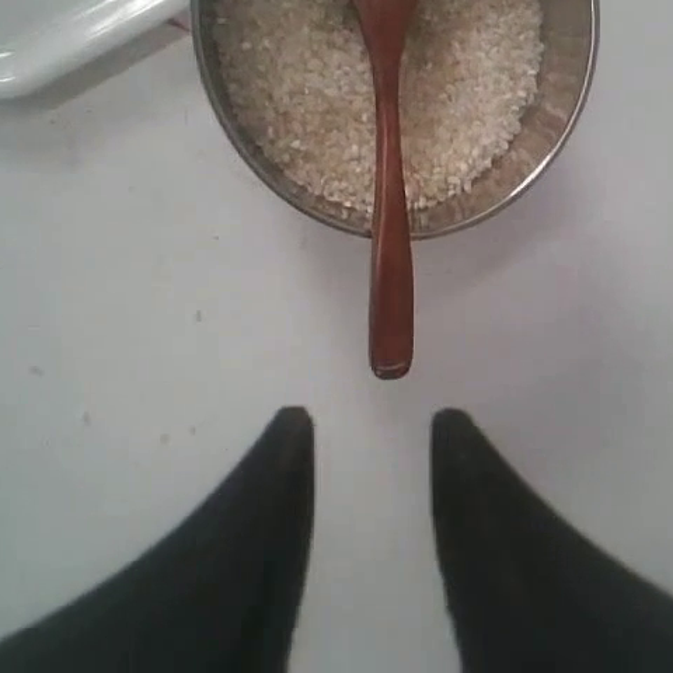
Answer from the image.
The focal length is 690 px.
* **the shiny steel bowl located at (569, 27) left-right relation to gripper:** right
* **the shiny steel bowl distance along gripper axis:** 175 mm
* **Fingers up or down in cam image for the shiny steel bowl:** up
